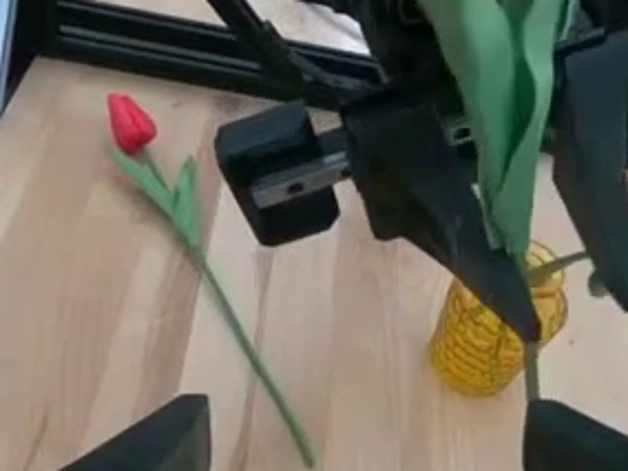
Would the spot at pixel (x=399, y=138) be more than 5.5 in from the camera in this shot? yes
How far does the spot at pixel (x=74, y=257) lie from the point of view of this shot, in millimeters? The depth is 492 mm.
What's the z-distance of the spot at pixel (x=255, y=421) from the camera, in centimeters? It's about 43 cm away.
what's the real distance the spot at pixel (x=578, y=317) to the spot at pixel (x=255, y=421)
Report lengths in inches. They're about 10 in apart.
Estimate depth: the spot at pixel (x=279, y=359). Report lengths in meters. Approximately 0.46 m.
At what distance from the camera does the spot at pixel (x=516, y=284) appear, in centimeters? That's 20 cm.
